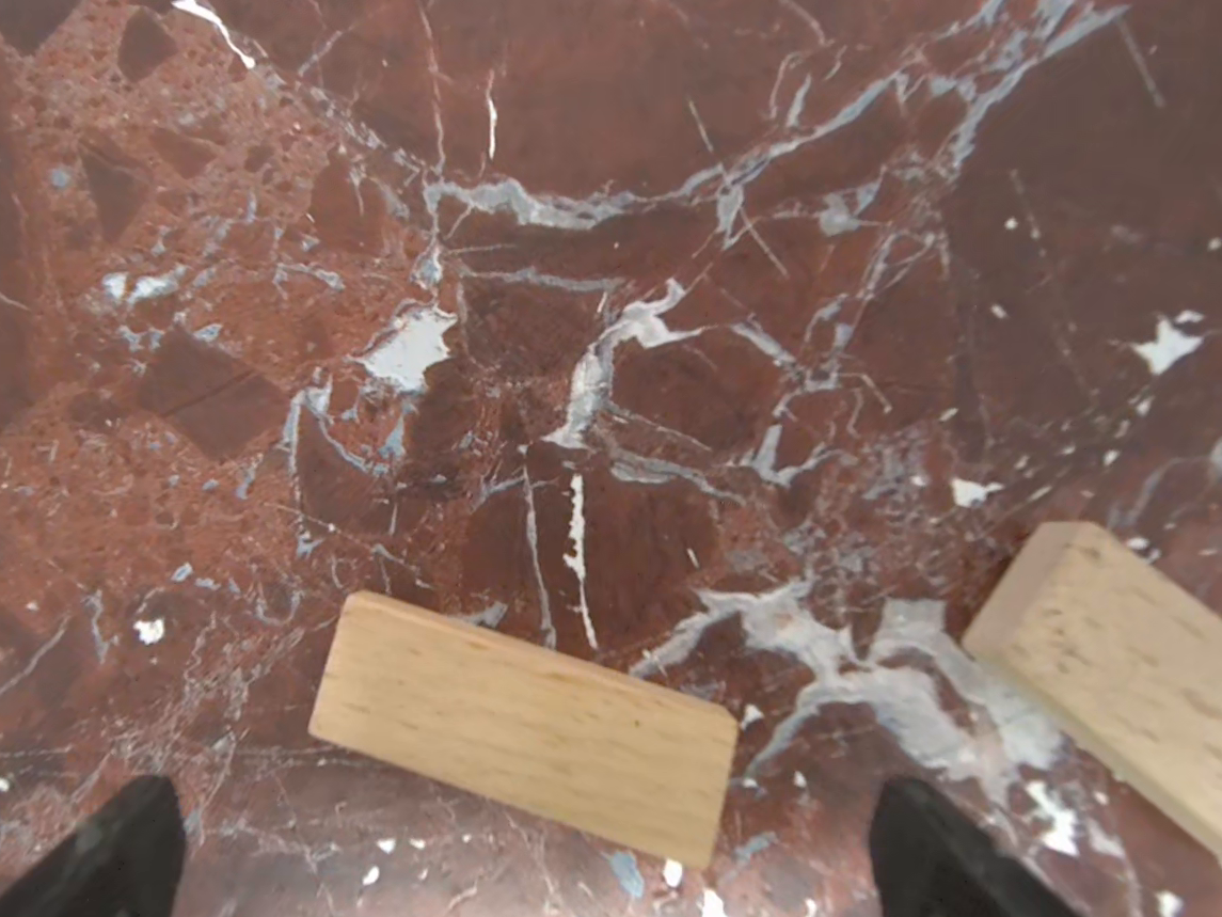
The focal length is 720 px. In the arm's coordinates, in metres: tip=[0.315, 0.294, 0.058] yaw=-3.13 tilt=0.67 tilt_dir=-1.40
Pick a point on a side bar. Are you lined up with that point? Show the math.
Side bar: pixel (1184, 708)
Spot straight below the gripper: (537, 739)
Error right in the image ≈ 0.112 m
Error up in the image ≈ 0.006 m
Image right, in the arm's axes = (cos(yaw), sin(yaw)) = (cos(-3.13), sin(-3.13)) = (-1.000, -0.012)
Image up, in the arm's axes = (-sin(yaw), cos(yaw)) = (0.012, -1.000)
Move = error right · image right + error up · image up = 0.112 · (-1.000, -0.012) + 0.006 · (0.012, -1.000) = (-0.112, -0.007) m
New position = tip + move = (0.315, 0.294) + (-0.112, -0.007) = (0.203, 0.287) m
Distance to move = √((-0.112)² + (-0.007)²) = 0.112 m
Lined up (within 0.02 m)? 0.112 ≥ 0.02, so no
